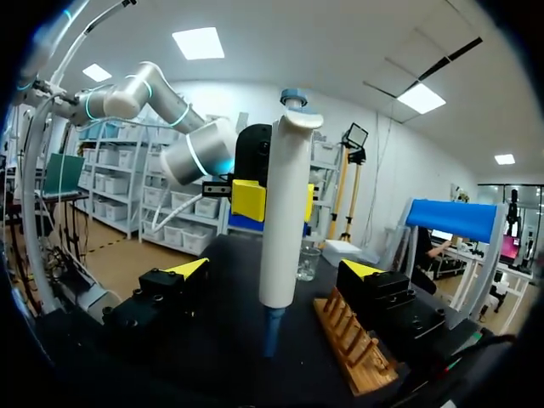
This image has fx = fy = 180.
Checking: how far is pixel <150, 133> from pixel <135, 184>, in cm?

75.4 centimetres

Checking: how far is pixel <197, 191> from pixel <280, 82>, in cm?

202.0 centimetres

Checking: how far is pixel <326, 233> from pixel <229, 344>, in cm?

212.7 centimetres

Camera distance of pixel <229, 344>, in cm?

18.7 centimetres

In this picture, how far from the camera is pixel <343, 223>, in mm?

2472 millimetres

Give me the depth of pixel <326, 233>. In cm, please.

217.8 centimetres

